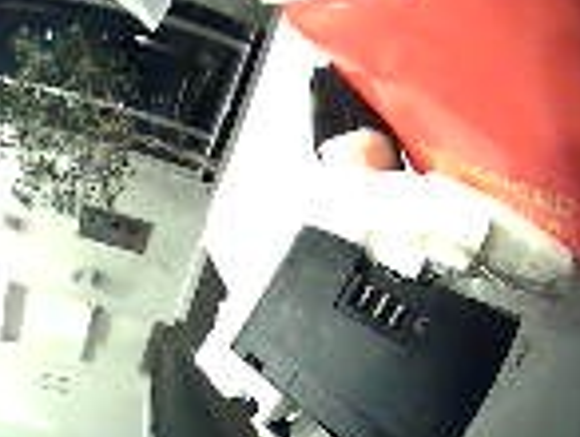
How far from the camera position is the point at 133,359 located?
3.43 metres

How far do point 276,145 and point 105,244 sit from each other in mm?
2854

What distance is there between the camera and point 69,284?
271.2cm

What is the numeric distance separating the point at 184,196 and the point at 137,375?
8.736 feet

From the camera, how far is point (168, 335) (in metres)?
3.46

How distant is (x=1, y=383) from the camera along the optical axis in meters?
2.39

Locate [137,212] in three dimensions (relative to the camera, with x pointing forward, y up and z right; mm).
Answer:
(2933, 91, -1585)

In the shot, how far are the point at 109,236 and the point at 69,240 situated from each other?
0.46m

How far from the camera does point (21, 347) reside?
8.569 ft

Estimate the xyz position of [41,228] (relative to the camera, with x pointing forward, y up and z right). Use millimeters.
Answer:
(2449, -44, -2545)

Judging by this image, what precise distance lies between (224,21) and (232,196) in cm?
341.4

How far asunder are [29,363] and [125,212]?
100.12 inches

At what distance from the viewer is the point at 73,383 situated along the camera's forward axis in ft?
9.70

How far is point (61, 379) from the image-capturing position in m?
2.87

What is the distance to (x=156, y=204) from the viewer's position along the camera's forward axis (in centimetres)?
303.2

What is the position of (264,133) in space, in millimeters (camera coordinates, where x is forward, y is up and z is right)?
(843, 235, -62)

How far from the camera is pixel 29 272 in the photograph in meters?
2.47
